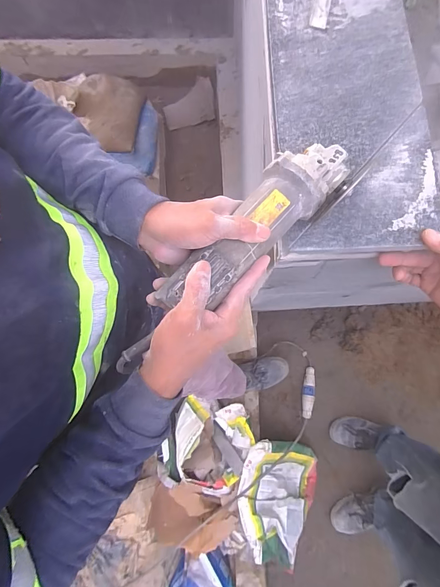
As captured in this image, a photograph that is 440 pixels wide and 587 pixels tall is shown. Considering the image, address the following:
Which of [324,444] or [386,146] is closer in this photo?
[386,146]

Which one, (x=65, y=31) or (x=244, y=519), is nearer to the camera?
(x=244, y=519)

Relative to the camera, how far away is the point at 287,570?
4.186 ft

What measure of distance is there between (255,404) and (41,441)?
118.2cm

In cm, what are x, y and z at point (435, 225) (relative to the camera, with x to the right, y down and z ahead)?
(27.9, -8.9, 39.1)

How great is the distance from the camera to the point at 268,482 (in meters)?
1.250

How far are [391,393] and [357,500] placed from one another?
43.3 cm

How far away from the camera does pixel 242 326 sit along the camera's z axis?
105.4 cm

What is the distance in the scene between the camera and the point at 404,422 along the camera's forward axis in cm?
131.1

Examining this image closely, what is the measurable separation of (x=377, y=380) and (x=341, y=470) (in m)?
0.391

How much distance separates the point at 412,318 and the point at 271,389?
73.8 centimetres

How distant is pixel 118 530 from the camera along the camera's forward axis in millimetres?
1184

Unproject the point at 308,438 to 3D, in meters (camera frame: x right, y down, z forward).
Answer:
(0.384, 0.607, 1.399)

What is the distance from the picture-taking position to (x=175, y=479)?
1.233 m

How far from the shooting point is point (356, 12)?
44.4 centimetres

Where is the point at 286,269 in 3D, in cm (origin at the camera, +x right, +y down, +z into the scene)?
(11.2, -4.2, 52.5)

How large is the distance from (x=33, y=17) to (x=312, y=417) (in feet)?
7.577

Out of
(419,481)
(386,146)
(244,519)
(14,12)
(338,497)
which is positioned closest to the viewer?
(386,146)

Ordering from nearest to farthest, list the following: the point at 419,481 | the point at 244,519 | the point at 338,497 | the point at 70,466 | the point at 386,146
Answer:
1. the point at 70,466
2. the point at 386,146
3. the point at 419,481
4. the point at 244,519
5. the point at 338,497

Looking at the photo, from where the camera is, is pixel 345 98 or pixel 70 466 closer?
pixel 70 466

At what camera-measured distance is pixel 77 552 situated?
30.3 centimetres

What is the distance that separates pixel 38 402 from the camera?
250mm

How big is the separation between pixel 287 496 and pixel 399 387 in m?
0.626
